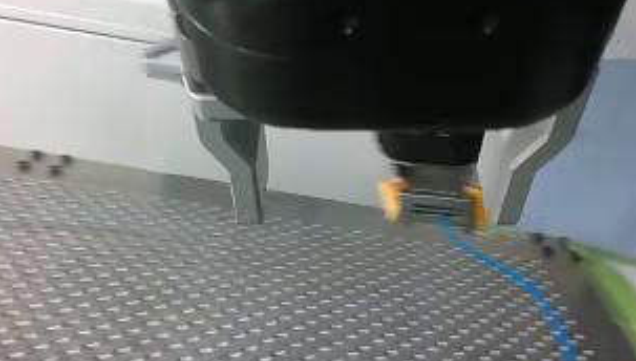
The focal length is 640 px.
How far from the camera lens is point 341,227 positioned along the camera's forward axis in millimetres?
628

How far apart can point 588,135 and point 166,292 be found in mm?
663

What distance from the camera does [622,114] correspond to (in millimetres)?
943

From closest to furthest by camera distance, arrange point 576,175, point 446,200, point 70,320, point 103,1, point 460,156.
point 460,156
point 446,200
point 70,320
point 576,175
point 103,1

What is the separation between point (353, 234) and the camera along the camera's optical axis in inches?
24.41

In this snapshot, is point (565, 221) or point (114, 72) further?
point (114, 72)

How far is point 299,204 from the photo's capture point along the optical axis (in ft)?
2.159

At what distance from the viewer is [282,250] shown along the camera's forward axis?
56.9 centimetres

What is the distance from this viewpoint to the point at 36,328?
424 millimetres

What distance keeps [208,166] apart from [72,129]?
0.807ft

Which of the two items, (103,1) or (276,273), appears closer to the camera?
(276,273)

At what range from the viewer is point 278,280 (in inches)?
20.62

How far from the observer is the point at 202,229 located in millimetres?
580

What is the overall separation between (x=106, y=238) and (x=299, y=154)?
0.638m

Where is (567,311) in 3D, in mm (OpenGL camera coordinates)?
(217, -114, -552)

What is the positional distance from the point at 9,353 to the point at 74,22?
0.799 metres

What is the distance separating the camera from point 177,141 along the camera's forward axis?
1.146 metres

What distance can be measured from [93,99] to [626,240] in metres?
0.864

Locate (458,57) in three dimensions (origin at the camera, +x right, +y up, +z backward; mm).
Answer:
(18, 16, -83)

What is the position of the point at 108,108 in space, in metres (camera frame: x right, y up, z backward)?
(-0.366, 0.127, -1.123)

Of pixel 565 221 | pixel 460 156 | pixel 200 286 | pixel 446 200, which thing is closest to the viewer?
pixel 460 156

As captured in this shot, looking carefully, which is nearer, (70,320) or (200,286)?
(70,320)

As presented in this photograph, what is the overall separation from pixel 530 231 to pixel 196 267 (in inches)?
14.87
